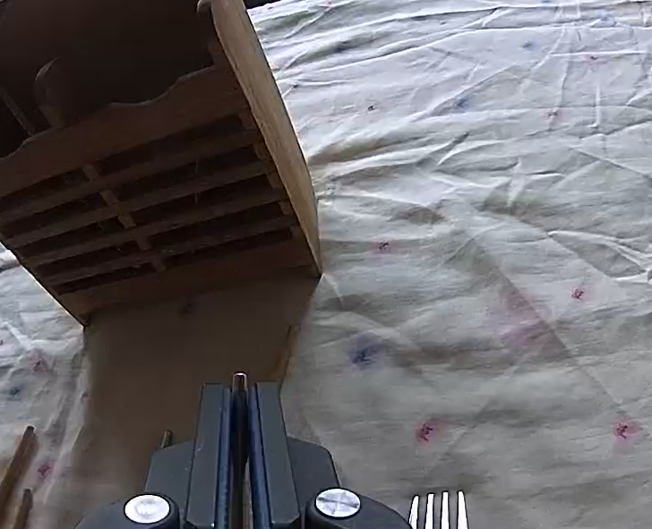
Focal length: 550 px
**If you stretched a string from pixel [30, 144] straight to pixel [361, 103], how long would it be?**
roughly 8.6in

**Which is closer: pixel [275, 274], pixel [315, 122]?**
pixel [275, 274]

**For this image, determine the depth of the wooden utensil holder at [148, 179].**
roughly 8.6in

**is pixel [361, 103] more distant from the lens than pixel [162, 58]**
yep

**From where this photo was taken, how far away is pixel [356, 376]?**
roughly 8.8in

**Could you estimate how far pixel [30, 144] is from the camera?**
roughly 7.8in

